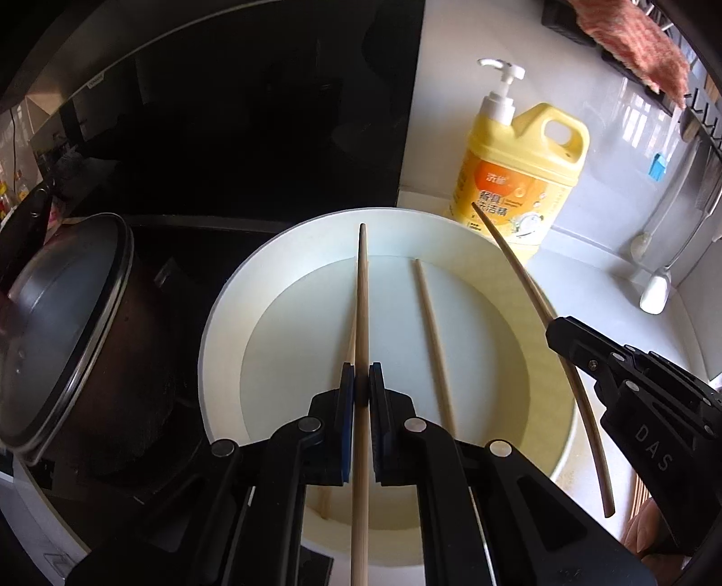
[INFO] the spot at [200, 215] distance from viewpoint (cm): 35.3
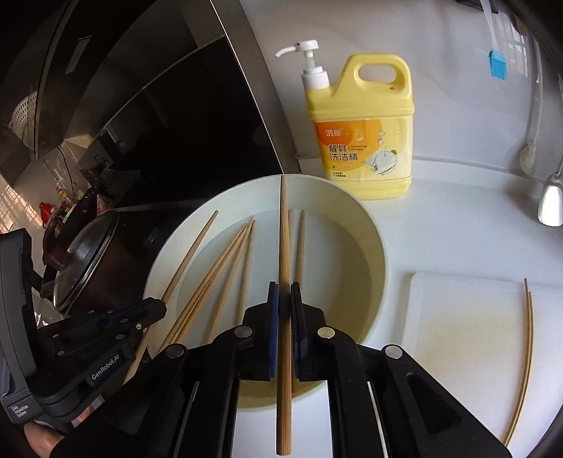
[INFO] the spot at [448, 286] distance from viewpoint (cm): 19.1
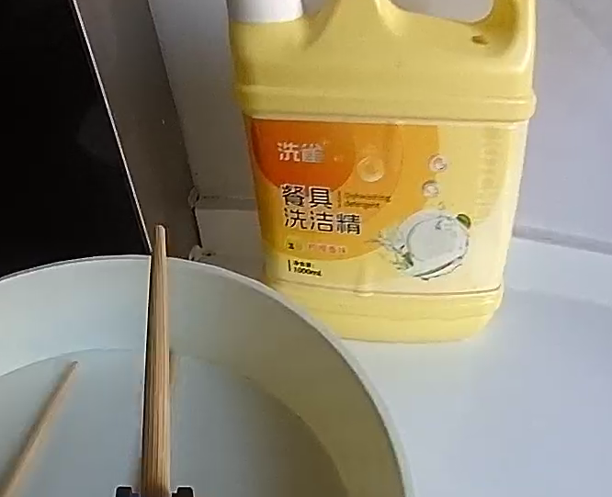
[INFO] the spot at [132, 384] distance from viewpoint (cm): 27.4
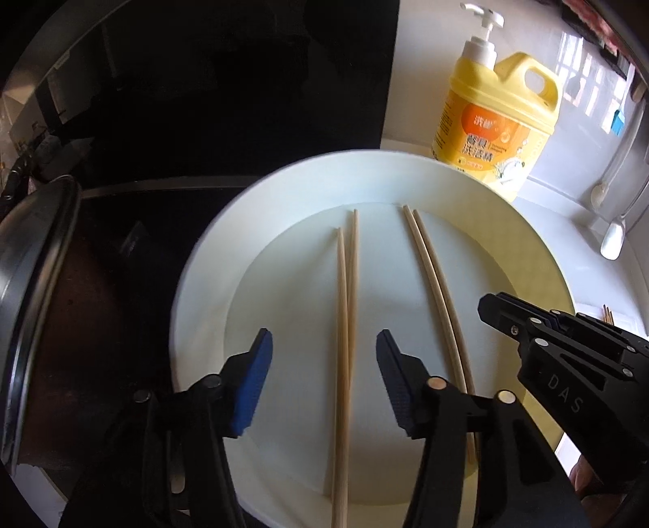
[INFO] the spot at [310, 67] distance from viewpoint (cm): 17.0
